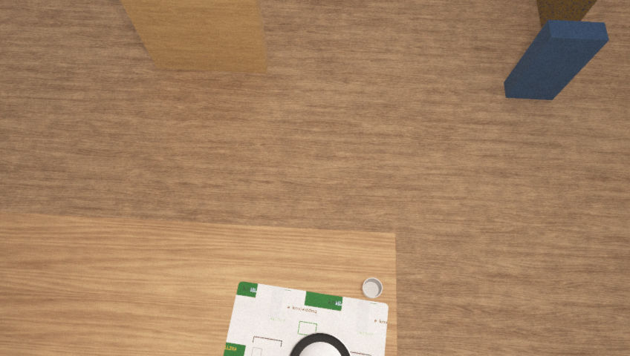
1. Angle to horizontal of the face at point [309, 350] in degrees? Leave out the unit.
1
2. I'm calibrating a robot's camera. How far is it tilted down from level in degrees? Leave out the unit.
68
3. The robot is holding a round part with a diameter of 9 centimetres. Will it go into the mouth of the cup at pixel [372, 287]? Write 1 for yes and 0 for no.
0
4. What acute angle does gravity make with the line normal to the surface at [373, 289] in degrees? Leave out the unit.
1
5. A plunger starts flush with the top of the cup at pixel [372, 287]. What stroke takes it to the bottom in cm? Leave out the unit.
4
